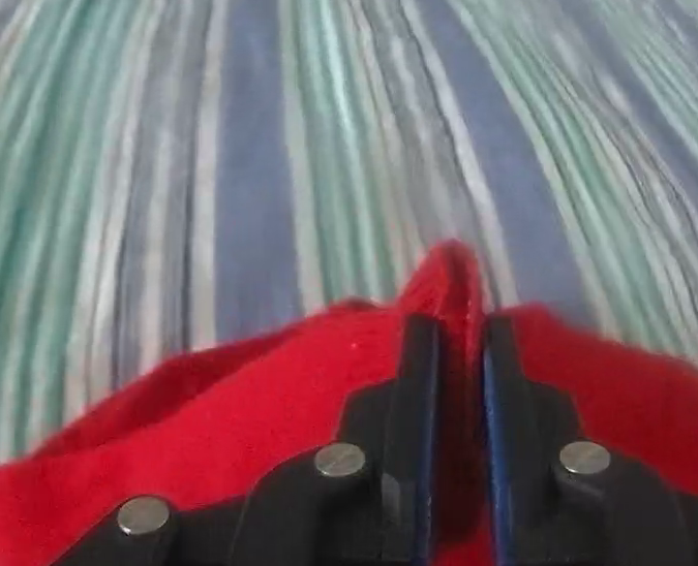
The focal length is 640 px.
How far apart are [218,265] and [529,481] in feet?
1.076

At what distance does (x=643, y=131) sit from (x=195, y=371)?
47.9 cm

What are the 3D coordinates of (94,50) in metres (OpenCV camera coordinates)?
(-0.219, -0.182, 0.479)

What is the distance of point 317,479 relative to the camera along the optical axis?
7.7 centimetres

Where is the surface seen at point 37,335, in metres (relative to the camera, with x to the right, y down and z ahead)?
(-0.177, 0.036, 0.332)

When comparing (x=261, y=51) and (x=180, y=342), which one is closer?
(x=180, y=342)

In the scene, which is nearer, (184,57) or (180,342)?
(180,342)

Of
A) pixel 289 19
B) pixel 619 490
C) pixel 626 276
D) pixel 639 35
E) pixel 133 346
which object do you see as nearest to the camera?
pixel 619 490

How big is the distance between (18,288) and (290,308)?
0.166 m

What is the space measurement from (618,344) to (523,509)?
34.1 cm

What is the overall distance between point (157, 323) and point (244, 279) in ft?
0.200

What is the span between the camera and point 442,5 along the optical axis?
0.642m

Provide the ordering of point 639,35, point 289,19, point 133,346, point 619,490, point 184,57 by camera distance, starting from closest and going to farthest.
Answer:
point 619,490, point 133,346, point 184,57, point 289,19, point 639,35

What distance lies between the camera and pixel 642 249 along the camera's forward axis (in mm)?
460

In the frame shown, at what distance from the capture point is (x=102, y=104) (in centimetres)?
44.5

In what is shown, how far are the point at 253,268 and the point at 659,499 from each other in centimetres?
33.9

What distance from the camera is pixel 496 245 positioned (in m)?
0.442

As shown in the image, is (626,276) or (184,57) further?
(184,57)

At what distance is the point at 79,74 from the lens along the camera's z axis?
17.99 inches

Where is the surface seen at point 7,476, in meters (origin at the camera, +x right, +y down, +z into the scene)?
(-0.159, 0.095, 0.257)

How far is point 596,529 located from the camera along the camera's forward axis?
69 millimetres

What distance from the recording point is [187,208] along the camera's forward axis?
1.334 ft

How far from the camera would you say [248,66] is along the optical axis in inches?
19.95
